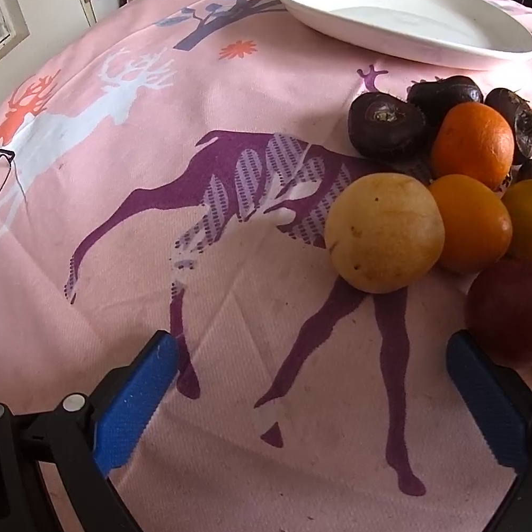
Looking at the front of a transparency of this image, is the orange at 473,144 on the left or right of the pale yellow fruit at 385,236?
right
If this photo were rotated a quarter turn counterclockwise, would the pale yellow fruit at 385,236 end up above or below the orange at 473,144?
below
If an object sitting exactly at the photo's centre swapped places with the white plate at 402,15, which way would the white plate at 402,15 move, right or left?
left
